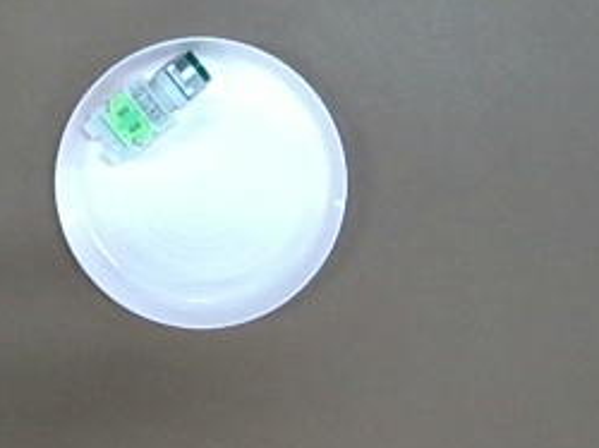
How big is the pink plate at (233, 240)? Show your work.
True size ≈ 18.6 cm
Opposite edges: (97, 286), (304, 80)
Size in pixels = √((304 − 97)² + (286 − 80)²) = 292 px
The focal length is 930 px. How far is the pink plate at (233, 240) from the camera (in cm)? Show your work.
Depth = focal length × true size / size in pixels = 930 × 18.6 / 292 = 59.2 cm
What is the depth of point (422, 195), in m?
0.599
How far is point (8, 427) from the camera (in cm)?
62.3
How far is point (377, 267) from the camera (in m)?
0.604
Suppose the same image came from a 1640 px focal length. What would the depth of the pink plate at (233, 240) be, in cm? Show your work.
Depth = focal length × true size / size in pixels = 1640 × 18.6 / 292 = 104.5 cm
